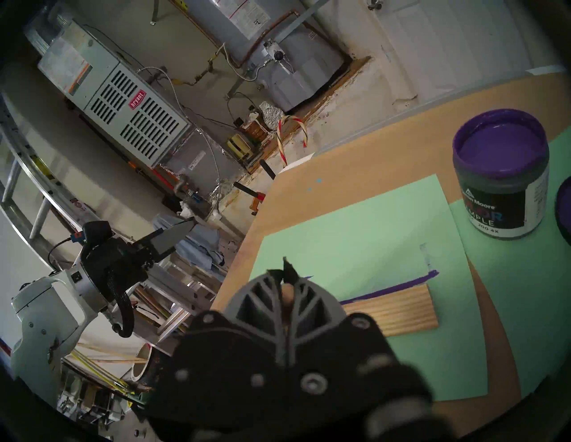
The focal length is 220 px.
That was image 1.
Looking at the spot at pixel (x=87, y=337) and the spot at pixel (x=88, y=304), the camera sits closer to the spot at pixel (x=88, y=304).
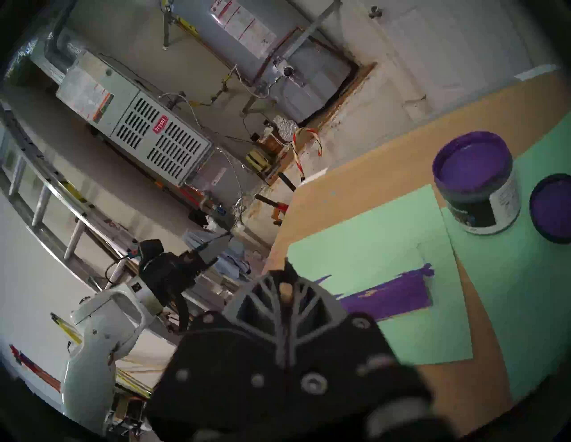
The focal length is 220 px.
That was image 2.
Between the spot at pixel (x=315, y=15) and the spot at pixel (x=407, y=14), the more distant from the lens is the spot at pixel (x=315, y=15).
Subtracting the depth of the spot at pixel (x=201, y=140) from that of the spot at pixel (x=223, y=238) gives -88 centimeters.
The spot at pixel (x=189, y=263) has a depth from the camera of 35 centimeters.
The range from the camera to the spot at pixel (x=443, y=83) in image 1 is 106 centimeters.
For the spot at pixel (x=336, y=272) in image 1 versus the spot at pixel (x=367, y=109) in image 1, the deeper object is the spot at pixel (x=367, y=109) in image 1.
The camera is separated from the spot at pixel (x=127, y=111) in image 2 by 112 centimeters.
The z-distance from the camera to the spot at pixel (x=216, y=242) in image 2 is 39 centimeters.
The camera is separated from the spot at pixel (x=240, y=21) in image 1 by 116 centimeters.
